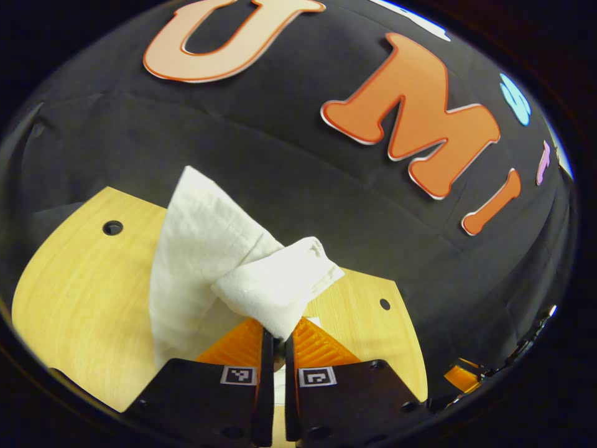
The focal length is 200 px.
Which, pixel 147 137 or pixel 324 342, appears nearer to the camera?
pixel 324 342

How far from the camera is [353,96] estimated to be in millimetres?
257

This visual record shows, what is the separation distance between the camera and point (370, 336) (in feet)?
1.56

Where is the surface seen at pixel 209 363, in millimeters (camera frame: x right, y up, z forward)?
(-39, -73, 64)

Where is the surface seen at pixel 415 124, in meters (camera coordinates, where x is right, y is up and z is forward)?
(0.214, 0.201, 0.268)

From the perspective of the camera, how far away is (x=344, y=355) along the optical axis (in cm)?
7.6

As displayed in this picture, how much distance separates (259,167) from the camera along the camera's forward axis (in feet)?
1.29

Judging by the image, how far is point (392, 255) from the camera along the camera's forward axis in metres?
0.54

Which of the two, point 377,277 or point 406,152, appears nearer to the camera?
point 406,152

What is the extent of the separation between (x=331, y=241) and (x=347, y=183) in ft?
0.65

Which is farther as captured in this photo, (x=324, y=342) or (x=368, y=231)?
(x=368, y=231)

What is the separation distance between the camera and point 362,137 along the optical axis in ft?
1.02

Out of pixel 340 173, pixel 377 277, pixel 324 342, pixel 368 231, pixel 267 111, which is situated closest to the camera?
pixel 324 342

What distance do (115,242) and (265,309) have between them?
1.617 feet

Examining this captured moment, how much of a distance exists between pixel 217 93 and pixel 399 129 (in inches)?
13.17

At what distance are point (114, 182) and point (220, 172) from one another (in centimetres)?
40.8

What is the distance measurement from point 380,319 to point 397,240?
31.5 centimetres

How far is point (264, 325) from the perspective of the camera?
4.11 inches

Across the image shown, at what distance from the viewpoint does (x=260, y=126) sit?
0.32 metres

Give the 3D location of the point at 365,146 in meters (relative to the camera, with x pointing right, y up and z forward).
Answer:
(0.126, 0.160, 0.325)

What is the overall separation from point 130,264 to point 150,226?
0.522ft

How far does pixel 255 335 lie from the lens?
9.4 cm

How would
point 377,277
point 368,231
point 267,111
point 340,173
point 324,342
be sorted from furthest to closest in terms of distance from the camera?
1. point 377,277
2. point 368,231
3. point 340,173
4. point 267,111
5. point 324,342
